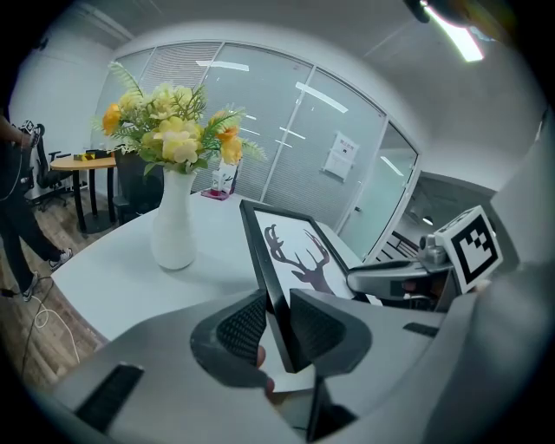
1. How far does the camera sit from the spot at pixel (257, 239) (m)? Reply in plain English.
The camera is separated from the spot at pixel (257, 239) by 0.142 m.
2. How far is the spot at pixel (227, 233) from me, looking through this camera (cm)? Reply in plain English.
The range from the camera to the spot at pixel (227, 233) is 43.8 cm.
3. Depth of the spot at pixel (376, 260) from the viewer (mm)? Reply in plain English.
The spot at pixel (376, 260) sits 1790 mm from the camera.
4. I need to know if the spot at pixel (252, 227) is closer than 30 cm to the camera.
yep
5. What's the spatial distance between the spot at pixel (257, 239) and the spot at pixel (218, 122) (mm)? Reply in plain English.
Measured point to point, the spot at pixel (257, 239) and the spot at pixel (218, 122) are 141 mm apart.
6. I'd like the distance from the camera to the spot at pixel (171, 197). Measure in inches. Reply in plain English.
The z-distance from the camera to the spot at pixel (171, 197) is 7.0 in.
